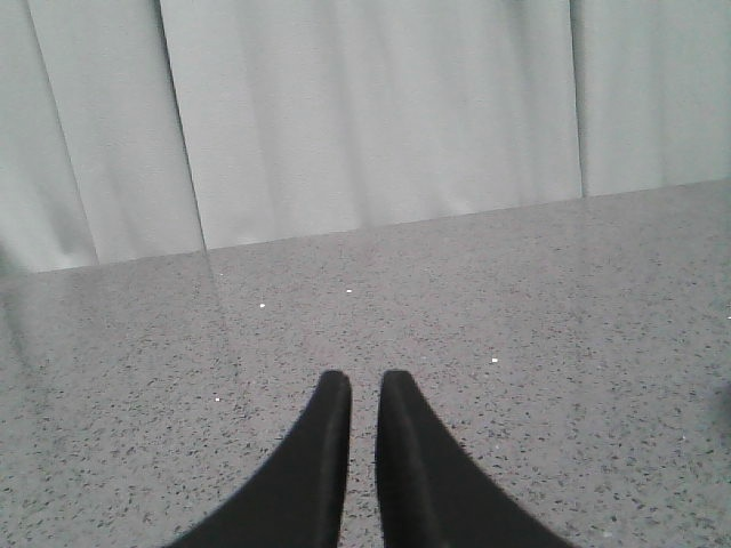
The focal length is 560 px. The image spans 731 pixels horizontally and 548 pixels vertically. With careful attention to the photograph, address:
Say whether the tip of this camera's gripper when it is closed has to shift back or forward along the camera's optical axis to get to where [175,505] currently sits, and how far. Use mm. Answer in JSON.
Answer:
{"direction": "forward", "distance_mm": 137}

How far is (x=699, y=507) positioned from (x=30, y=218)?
652mm

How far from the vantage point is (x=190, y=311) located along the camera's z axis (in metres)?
0.470

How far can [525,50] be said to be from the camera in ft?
1.928

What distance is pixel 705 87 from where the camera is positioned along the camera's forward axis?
0.626 metres

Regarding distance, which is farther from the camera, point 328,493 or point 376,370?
point 376,370

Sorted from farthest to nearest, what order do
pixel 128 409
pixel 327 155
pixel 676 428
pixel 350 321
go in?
pixel 327 155 > pixel 350 321 > pixel 128 409 > pixel 676 428

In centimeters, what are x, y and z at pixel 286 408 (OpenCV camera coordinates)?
(-4.5, 8.7, 31.4)

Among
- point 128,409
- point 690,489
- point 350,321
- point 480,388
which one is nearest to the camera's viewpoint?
point 690,489

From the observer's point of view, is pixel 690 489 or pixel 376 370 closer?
pixel 690 489

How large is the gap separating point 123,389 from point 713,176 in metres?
0.650

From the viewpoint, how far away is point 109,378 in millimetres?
376

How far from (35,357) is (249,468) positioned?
0.245 m

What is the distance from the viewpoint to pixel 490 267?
1.571ft

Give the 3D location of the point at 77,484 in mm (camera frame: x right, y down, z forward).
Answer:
(-140, 113, 276)

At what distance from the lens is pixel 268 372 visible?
356 mm

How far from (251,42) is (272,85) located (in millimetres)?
44

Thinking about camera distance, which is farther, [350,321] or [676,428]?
[350,321]

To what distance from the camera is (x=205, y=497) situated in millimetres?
255

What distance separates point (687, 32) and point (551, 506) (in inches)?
22.73

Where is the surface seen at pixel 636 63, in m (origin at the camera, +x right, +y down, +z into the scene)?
(0.292, -0.203, 0.615)

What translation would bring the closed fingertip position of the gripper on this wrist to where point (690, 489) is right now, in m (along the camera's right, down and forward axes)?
(0.128, 0.061, 0.107)

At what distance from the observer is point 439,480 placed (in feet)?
0.248

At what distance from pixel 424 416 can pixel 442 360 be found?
25.5 centimetres

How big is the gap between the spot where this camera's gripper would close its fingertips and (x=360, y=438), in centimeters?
17.5

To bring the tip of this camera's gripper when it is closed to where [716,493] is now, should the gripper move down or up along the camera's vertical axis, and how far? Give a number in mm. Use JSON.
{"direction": "down", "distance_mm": 61}

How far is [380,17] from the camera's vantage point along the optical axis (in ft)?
1.841
